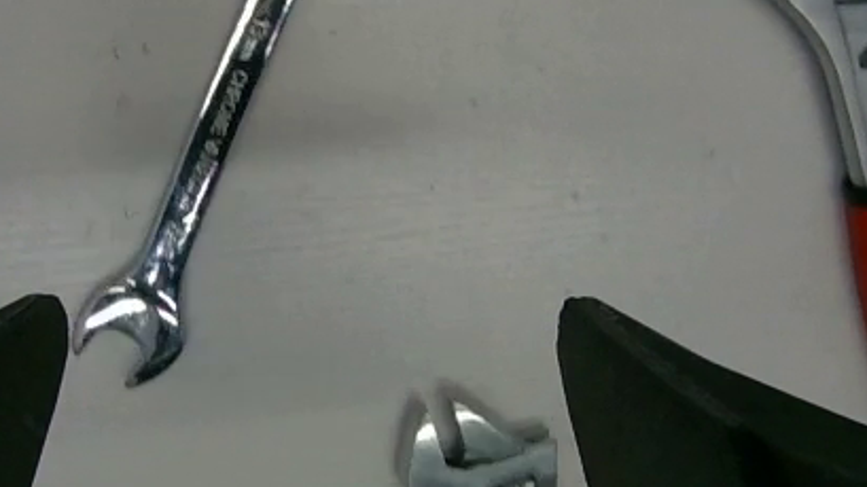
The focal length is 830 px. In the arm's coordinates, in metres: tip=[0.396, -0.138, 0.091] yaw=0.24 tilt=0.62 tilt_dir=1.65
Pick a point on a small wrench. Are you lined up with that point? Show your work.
Small wrench: pixel (136, 305)
Where the gripper would land if it went straight down: (284, 192)
Offset right in the picture ≈ -0.044 m
Offset up in the picture ≈ -0.032 m
Picture right, in the arm's axes = (cos(yaw), sin(yaw)) = (cos(0.24), sin(0.24)) = (0.971, 0.238)
Picture up, in the arm's axes = (-sin(yaw), cos(yaw)) = (-0.238, 0.971)
Move = offset right × picture right + offset up × picture up = -0.044 × (0.971, 0.238) + (-0.032) × (-0.238, 0.971) = (-0.035, -0.042) m
New position = tip + move = (0.396, -0.138) + (-0.035, -0.042) = (0.361, -0.180) m
Length of the move = √((-0.035)² + (-0.042)²) = 0.055 m
Lined up (within 0.02 m)? 0.055 ≥ 0.02, so no
